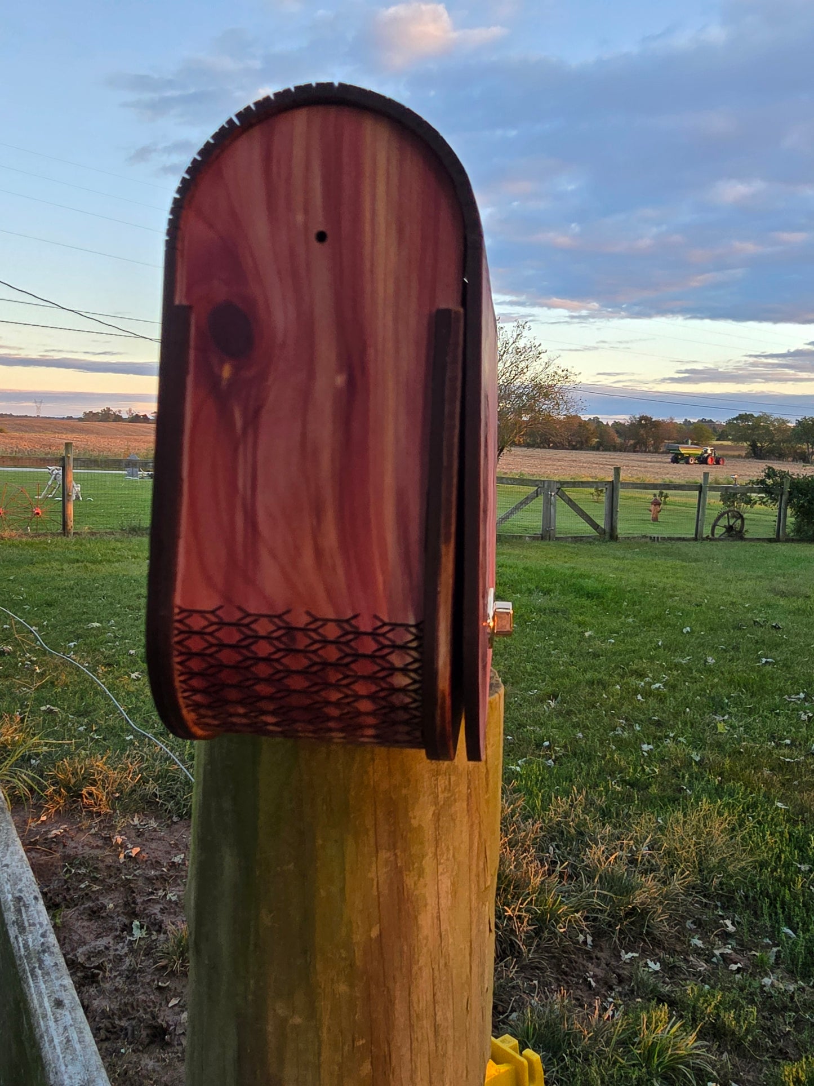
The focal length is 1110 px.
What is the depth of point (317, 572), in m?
0.485
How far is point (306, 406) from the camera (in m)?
0.477
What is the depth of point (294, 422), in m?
0.478
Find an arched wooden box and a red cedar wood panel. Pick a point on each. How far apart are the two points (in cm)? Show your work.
Arched wooden box: pixel (327, 431), depth: about 47.9 cm
Red cedar wood panel: pixel (213, 448), depth: about 48.2 cm
Gap in the image plane: about 5.0 cm
Depth gap = 48.2 - 47.9 = 0.3 cm
Distance = sqrt(gap in the image plane^2 + depth gap^2) = sqrt(5.0^2 + 0.3^2) = 5.0 cm
